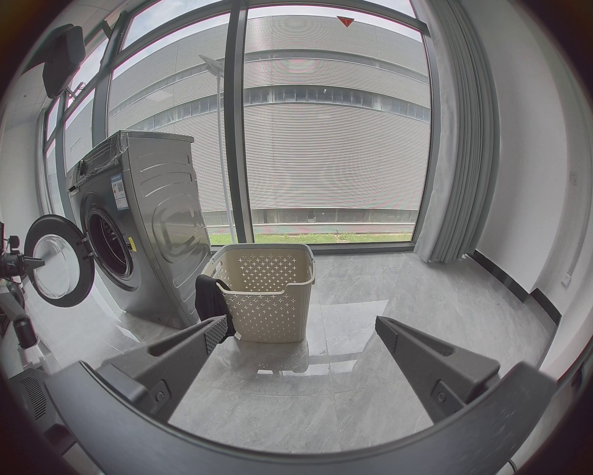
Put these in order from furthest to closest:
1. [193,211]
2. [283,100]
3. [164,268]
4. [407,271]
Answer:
[407,271] → [283,100] → [193,211] → [164,268]

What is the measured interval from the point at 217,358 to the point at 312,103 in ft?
4.846

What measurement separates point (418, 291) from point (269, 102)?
153.5cm

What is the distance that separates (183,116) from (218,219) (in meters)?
0.825

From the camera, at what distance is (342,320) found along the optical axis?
27.56 inches

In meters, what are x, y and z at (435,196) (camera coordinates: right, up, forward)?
(0.977, 0.283, 0.898)

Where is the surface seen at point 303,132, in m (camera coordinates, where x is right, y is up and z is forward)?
(0.045, 0.695, 0.955)

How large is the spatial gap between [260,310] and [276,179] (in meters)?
0.884

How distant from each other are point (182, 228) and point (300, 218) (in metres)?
0.823

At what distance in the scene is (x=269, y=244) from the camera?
2.205 ft

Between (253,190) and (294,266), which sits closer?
(294,266)

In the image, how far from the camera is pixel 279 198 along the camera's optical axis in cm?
115.8

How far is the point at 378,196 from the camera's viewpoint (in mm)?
1149

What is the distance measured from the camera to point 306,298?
486mm

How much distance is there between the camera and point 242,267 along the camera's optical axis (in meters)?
0.715

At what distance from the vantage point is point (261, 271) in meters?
0.722

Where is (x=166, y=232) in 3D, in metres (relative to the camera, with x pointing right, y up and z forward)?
(-0.490, 0.016, 0.500)

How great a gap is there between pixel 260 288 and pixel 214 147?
3.150 feet

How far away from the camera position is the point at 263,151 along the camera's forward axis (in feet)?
3.301

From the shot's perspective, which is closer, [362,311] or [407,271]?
[362,311]

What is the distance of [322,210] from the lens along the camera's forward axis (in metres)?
1.199

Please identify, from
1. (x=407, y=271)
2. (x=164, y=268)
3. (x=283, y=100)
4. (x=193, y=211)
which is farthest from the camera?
(x=407, y=271)

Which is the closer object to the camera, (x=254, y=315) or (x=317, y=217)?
(x=254, y=315)
